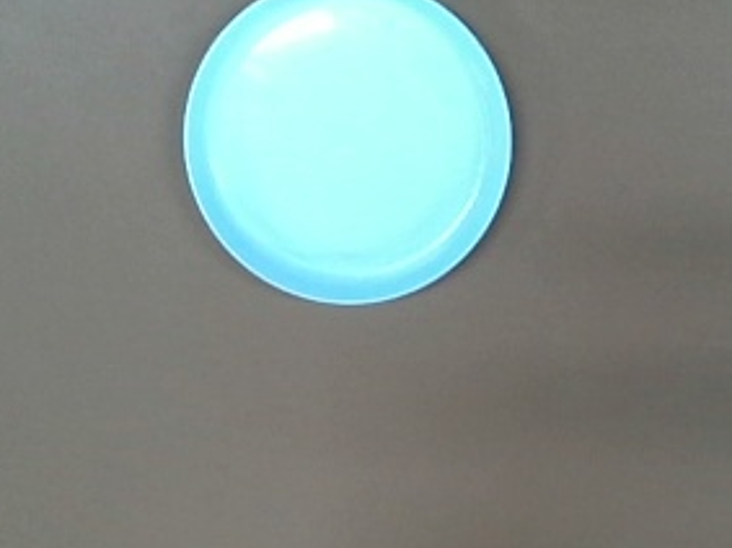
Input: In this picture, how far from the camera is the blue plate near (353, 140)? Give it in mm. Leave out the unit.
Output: 586
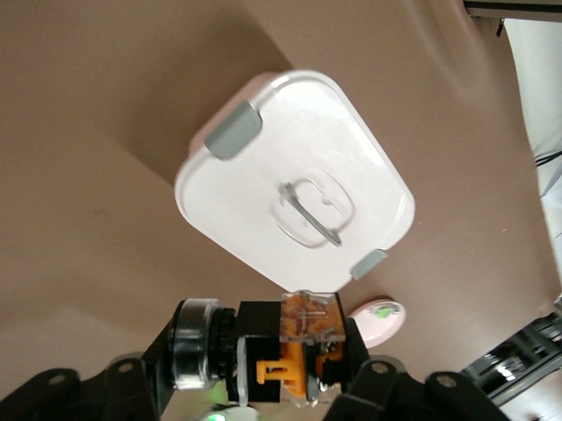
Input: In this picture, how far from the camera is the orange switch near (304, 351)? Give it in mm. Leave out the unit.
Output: 116
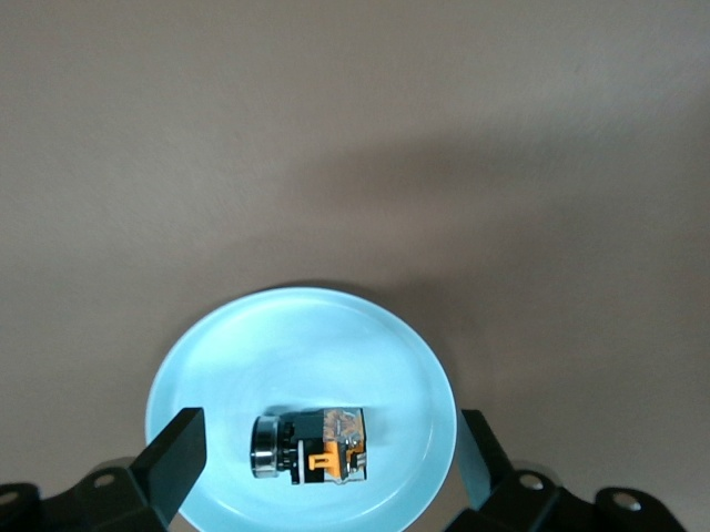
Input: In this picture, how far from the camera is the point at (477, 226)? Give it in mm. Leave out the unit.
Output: 255
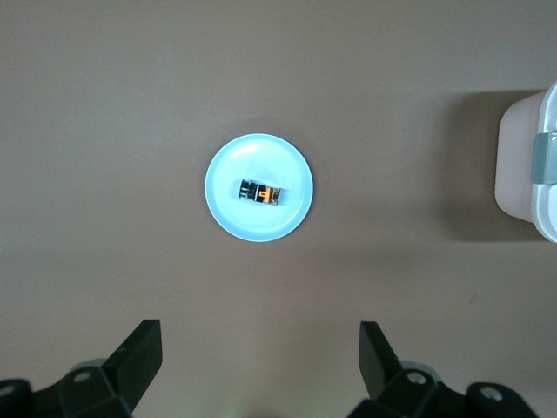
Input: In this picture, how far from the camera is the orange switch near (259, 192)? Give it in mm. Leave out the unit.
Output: 561
